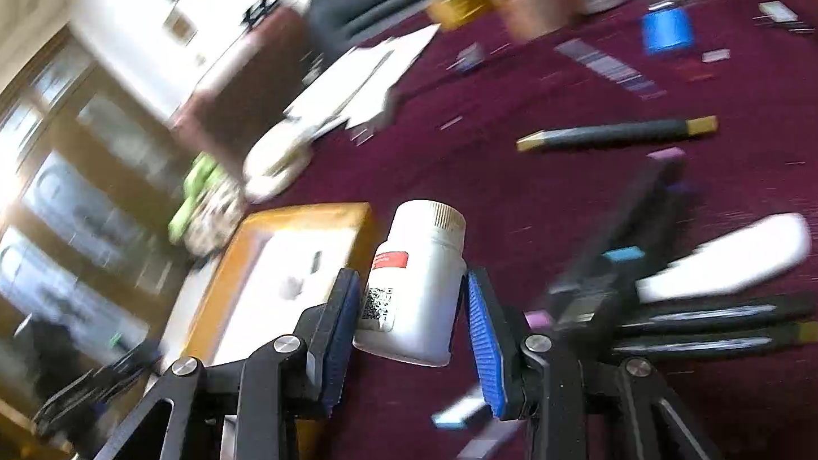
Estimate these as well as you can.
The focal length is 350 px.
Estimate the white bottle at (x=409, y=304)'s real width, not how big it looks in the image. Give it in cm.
3.1
